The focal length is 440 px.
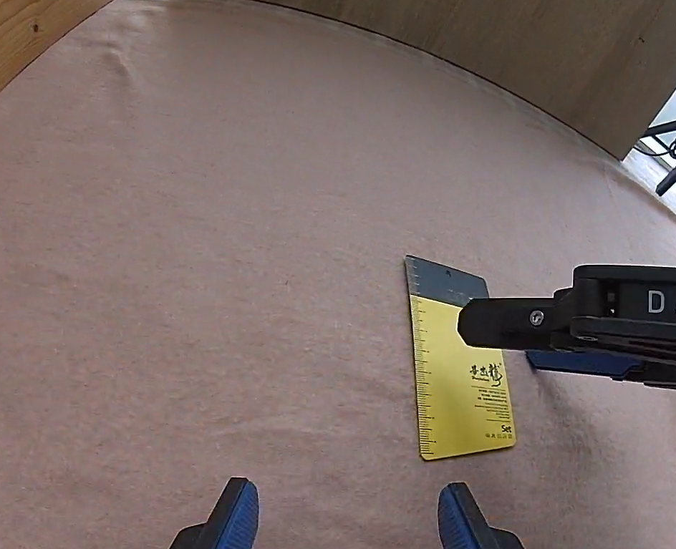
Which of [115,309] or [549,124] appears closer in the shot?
[115,309]

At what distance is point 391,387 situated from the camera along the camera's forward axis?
17.3 centimetres

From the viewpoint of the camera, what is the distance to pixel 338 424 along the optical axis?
6.18 inches

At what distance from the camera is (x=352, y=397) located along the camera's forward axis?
16.5cm

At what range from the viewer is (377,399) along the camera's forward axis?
0.17 m

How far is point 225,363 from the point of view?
15.7 cm

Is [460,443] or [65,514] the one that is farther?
[460,443]

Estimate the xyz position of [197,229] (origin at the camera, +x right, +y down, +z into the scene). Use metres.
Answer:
(-0.061, -0.022, 0.188)

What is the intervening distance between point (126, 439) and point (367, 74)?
309 millimetres

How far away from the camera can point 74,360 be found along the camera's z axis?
138 millimetres

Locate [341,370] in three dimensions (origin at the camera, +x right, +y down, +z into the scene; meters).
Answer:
(0.001, 0.038, 0.171)

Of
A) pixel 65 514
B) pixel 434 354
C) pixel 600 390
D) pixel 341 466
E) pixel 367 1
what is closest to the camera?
pixel 65 514

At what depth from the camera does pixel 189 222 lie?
0.619 ft

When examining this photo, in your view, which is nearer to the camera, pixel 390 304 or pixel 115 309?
pixel 115 309

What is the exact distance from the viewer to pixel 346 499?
141 millimetres

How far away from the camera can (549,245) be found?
27.8cm

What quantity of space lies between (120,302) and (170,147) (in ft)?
0.31

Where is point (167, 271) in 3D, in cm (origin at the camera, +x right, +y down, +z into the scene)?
(-6.9, -0.3, 17.1)

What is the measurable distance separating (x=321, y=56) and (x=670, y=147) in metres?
0.49

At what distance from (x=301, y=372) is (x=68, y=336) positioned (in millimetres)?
92

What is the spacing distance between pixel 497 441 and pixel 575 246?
185mm

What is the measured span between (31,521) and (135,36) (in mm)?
318

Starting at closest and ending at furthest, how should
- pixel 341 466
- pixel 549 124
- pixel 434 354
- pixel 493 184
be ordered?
pixel 341 466
pixel 434 354
pixel 493 184
pixel 549 124
